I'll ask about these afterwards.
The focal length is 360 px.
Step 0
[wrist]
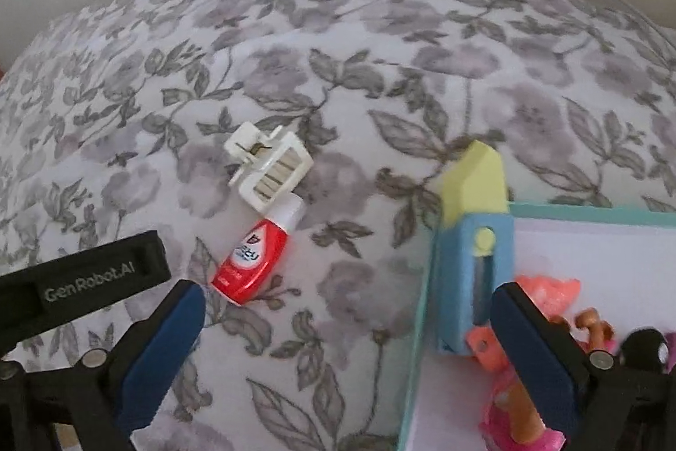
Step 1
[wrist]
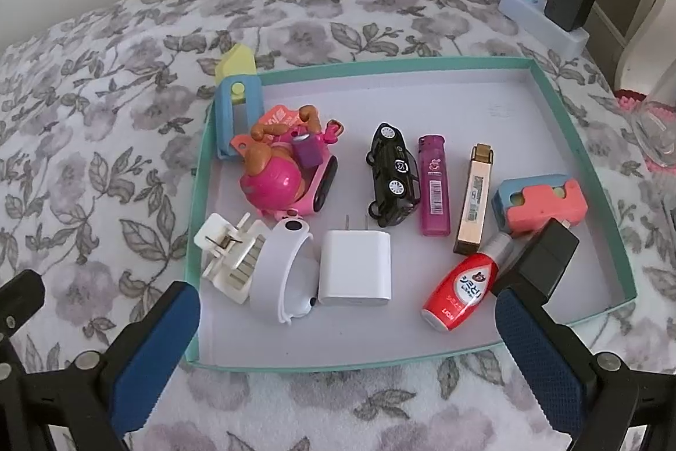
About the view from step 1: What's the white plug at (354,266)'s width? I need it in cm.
Somewhere near 4.2 cm.
